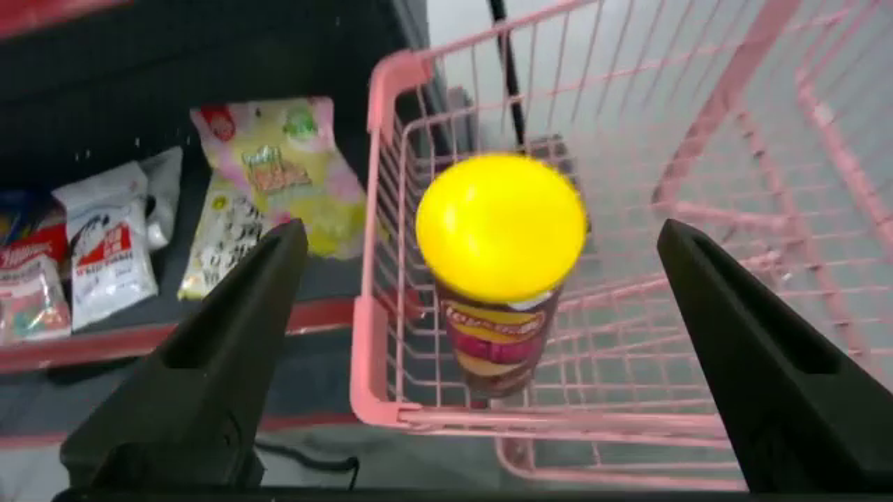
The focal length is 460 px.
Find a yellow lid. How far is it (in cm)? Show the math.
Pixel: (500, 216)
Opposite edges: (416, 227), (585, 227)
Size in pixels = 585 - 416 = 169 px
Actual size ≈ 6.5 cm
Depth = focal length × actual size / size in pixels = 460 × 6.5 / 169 = 17.7 cm
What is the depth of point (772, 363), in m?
0.08
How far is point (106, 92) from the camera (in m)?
0.63
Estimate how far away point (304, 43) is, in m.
0.57
